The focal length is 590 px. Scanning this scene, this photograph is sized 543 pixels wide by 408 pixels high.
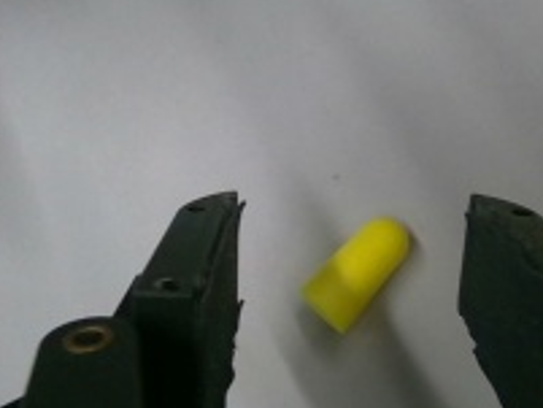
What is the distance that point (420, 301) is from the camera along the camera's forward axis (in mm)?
123

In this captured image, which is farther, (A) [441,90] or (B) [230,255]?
(A) [441,90]

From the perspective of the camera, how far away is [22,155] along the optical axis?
157 millimetres

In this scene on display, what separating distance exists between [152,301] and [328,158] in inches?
3.06

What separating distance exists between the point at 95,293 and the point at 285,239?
0.046m

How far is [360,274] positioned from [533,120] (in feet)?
0.181

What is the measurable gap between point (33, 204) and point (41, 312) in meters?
0.028

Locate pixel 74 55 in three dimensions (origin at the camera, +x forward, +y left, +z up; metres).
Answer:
(0.166, 0.055, 0.042)

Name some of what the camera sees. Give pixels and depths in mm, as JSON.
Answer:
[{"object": "small yellow plug", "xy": [357, 274], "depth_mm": 121}]

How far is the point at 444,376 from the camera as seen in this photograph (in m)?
0.116

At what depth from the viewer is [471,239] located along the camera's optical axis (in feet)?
0.305

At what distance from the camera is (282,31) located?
0.510 ft

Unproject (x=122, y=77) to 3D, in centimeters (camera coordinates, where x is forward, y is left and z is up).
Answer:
(16.0, 4.0, 3.5)

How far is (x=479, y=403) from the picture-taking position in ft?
0.372

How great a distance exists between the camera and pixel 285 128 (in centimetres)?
14.4

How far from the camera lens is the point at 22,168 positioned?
0.155m

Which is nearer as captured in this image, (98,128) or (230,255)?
(230,255)
